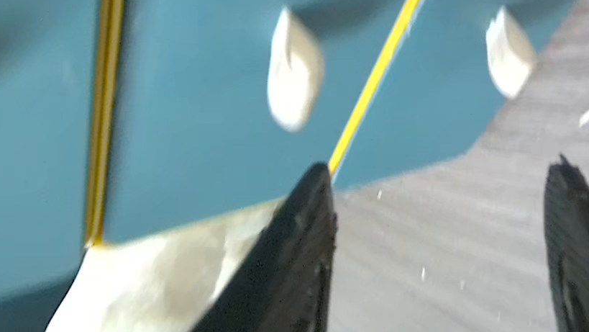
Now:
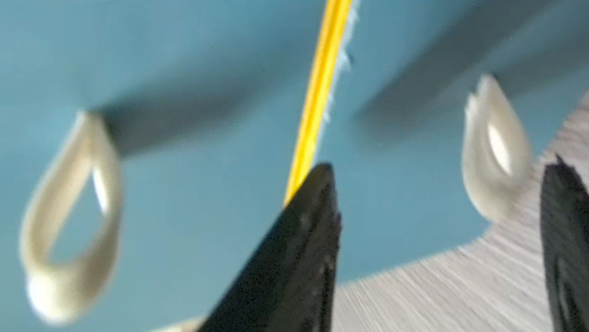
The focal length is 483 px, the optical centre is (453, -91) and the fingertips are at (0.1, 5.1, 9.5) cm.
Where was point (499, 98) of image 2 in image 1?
[511, 24]
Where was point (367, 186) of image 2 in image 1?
[401, 105]
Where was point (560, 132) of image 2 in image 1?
[533, 61]
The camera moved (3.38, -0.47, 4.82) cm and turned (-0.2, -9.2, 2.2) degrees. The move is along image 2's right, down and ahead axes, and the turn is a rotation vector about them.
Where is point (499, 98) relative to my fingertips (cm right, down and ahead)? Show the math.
In image 1: (511, 24)
Lens distortion: small
With the camera's turn undone = (511, 24) rotated by (0.2, 9.2, -2.2) degrees = (596, 22)
Disparity in x = 596 - 499 = 97 px
Pixels from centre = 596 - 453 = 143 px
Depth = (focal length * move right - pixels from centre * move ahead) / disparity = (483 * 3.38 - 143 * 4.82) / 97 = (1632.54 - 689.26) / 97 = 943.28 / 97 = 9.7 cm
Right of the camera ≈ 0.9 cm
Down from the camera ≈ 3.5 cm
Offset = (right, down, depth) - fingertips = (0.9, 3.5, 9.7) - (0.1, 5.1, 9.5) = (0.8, -1.6, 0.2) cm
Between the fingers? maybe
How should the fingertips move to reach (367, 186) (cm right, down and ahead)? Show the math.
In image 1: (401, 105)
Lens distortion: small
With the camera's turn undone = (401, 105) rotated by (0.2, 9.2, -2.2) degrees = (486, 103)
Disparity in x = 486 - 367 = 119 px
Pixels from centre = 486 - 453 = 33 px
Depth = (focal length * move right - pixels from centre * move ahead) / disparity = (483 * 3.38 - 33 * 4.82) / 119 = (1632.54 - 159.06) / 119 = 1473.48 / 119 = 12.4 cm
Right of the camera ≈ -2.2 cm
Down from the camera ≈ 6.6 cm
Offset = (right, down, depth) - fingertips = (-2.2, 6.6, 12.4) - (0.1, 5.1, 9.5) = (-2.3, 1.5, 2.9) cm
Between the fingers? no
